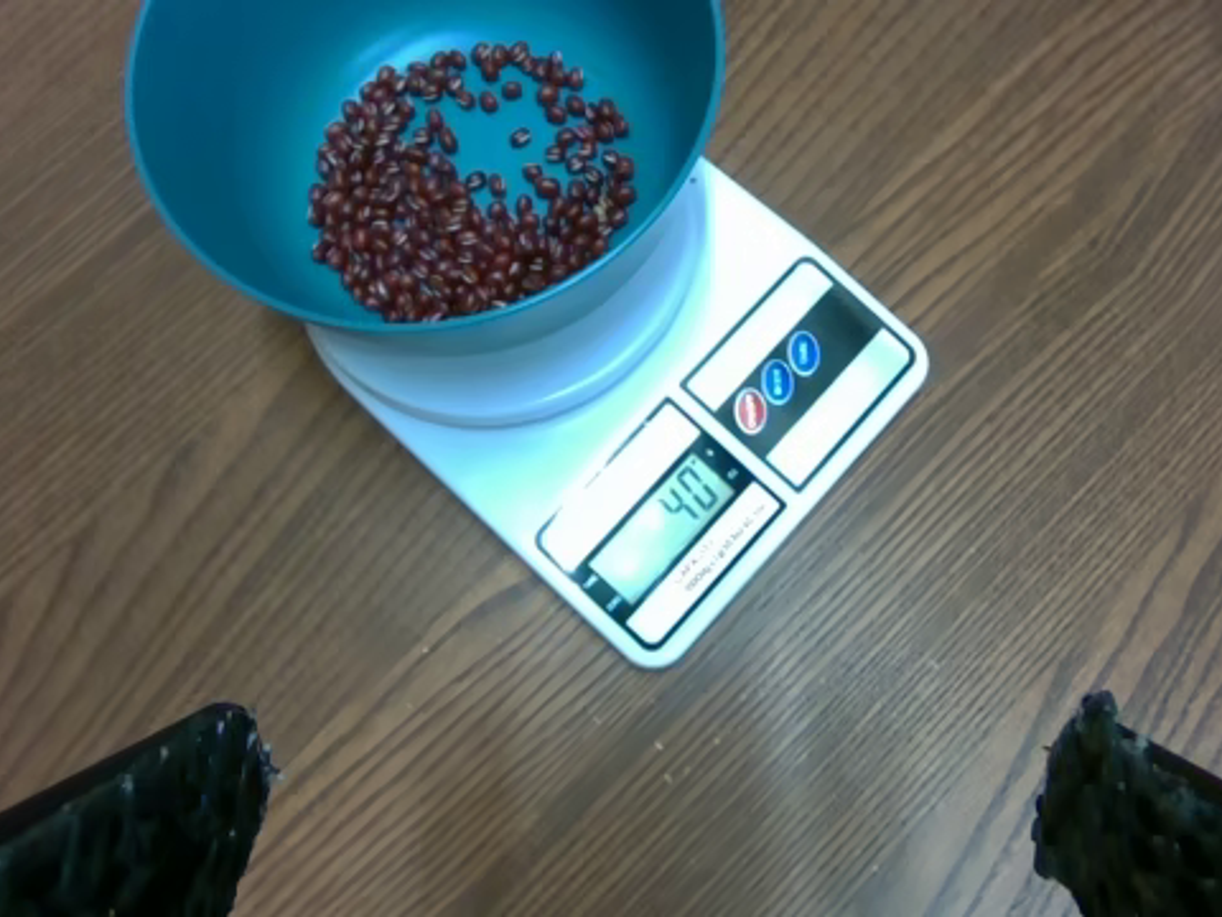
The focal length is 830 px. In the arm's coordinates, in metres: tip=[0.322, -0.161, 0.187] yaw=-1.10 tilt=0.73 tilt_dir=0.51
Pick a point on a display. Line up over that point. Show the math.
Display: at (678, 510)
Where the gripper would land: (683, 712)
Gap right in the picture ≈ -0.002 m
Gap up in the picture ≈ 0.066 m
Picture right, in the arm's axes = (cos(yaw), sin(yaw)) = (cos(-1.10), sin(-1.10)) = (0.454, -0.891)
Picture up, in the arm's axes = (-sin(yaw), cos(yaw)) = (0.891, 0.454)
Move = gap right * picture right + gap up * picture up = -0.002 * (0.454, -0.891) + 0.066 * (0.891, 0.454) = (0.058, 0.032) m
Goal = tip + move = (0.322, -0.161) + (0.058, 0.032) = (0.380, -0.129) m
Length of the move = sqrt(0.058^2 + 0.032^2) = 0.066 m
Lined up before the move (within 0.02 m)? 0.066 >= 0.02, so no
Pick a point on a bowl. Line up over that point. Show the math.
Bowl: at (248, 67)
Where the gripper would land: (683, 712)
Gap right in the picture ≈ -0.142 m
Gap up in the picture ≈ 0.200 m
Picture right, in the arm's axes = (cos(yaw), sin(yaw)) = (cos(-1.10), sin(-1.10)) = (0.454, -0.891)
Picture up, in the arm's axes = (-sin(yaw), cos(yaw)) = (0.891, 0.454)
Move = gap right * picture right + gap up * picture up = -0.142 * (0.454, -0.891) + 0.200 * (0.891, 0.454) = (0.114, 0.217) m
Goal = tip + move = (0.322, -0.161) + (0.114, 0.217) = (0.436, 0.056) m
Length of the move = sqrt(0.114^2 + 0.217^2) = 0.245 m
Lined up before the move (within 0.02 m)? 0.245 >= 0.02, so no
